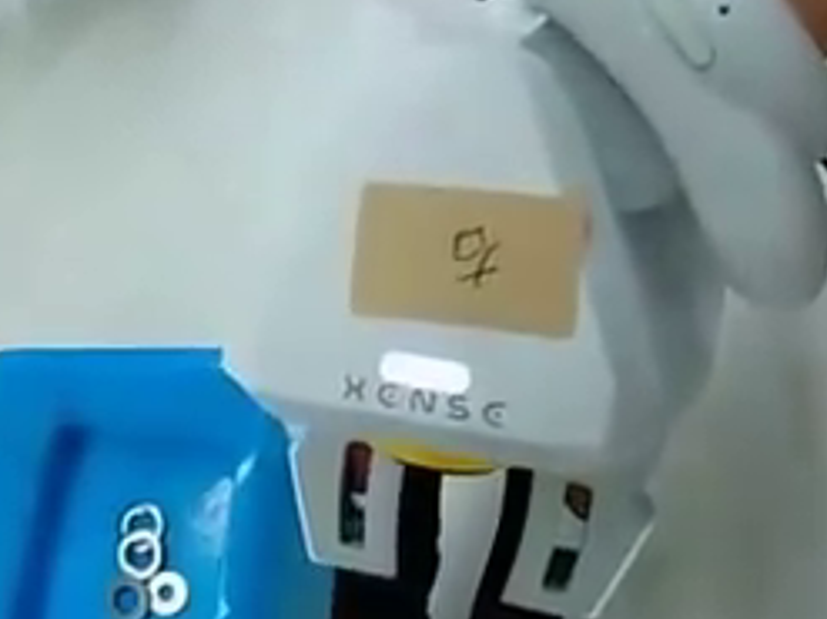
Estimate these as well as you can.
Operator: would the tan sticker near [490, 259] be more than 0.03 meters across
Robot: no
